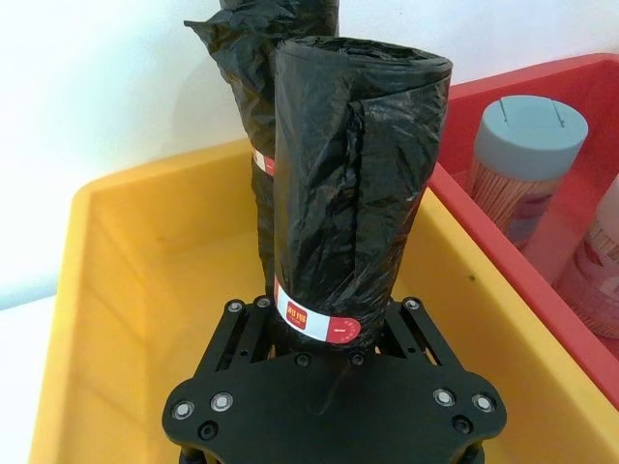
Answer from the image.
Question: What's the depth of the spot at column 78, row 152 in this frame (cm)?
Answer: 21.4 centimetres

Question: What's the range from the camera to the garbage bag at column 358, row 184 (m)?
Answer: 0.091 metres

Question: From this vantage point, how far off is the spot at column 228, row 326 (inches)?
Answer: 5.3 inches

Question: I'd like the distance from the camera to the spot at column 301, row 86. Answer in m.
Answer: 0.085 metres

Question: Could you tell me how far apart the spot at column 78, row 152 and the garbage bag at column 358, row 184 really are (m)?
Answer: 0.191 metres

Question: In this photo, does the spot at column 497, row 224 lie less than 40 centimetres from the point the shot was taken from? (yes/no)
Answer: yes

